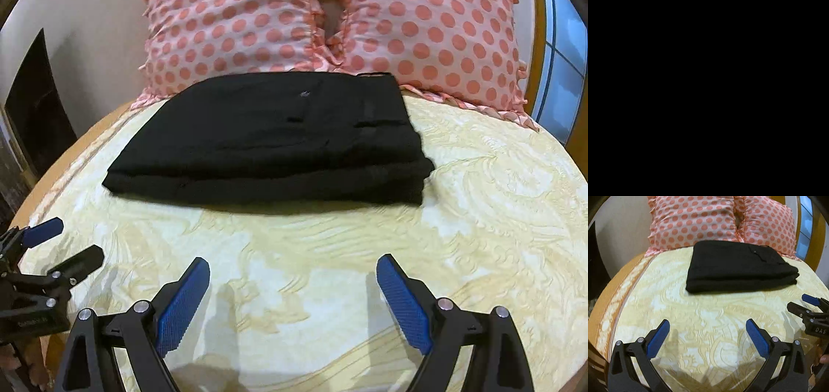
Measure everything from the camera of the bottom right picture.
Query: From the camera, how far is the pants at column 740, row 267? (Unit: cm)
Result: approx. 18 cm
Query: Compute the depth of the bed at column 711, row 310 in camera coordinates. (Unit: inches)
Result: approx. 6 in
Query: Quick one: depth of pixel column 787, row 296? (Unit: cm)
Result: approx. 16 cm
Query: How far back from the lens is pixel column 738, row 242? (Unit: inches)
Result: approx. 12 in
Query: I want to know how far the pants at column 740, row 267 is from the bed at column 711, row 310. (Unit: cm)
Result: approx. 11 cm
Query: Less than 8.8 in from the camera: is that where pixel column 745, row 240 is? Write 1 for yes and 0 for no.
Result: 0
